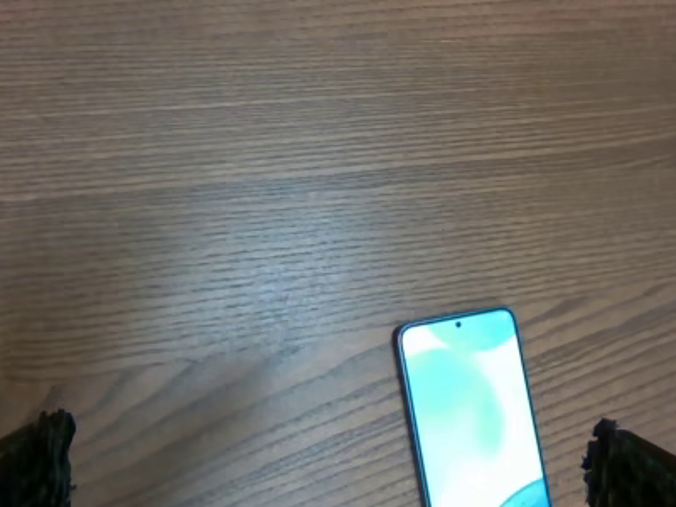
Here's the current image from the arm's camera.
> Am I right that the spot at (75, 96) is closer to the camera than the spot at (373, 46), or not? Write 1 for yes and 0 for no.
1
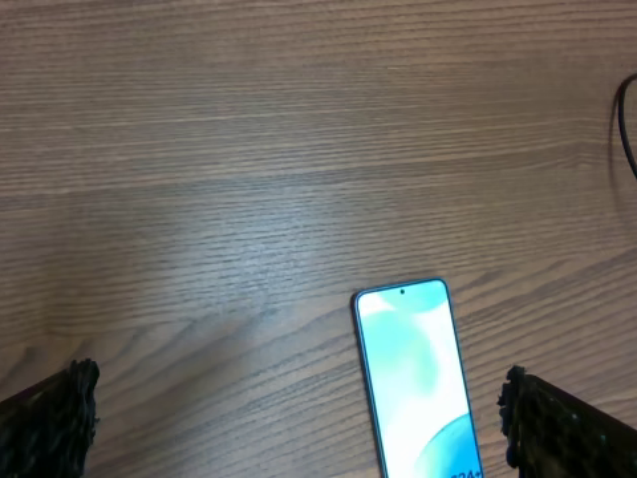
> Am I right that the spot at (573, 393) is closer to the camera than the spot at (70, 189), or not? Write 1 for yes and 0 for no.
0
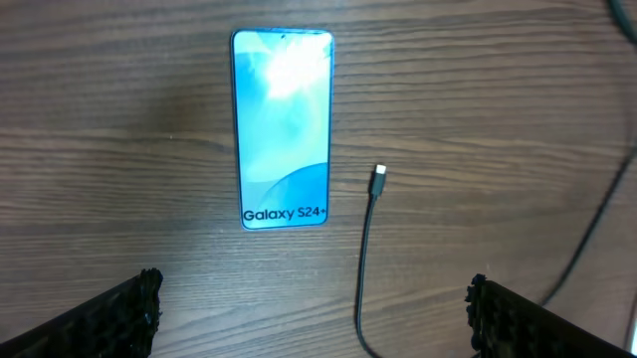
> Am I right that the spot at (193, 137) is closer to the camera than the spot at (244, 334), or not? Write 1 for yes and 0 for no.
1
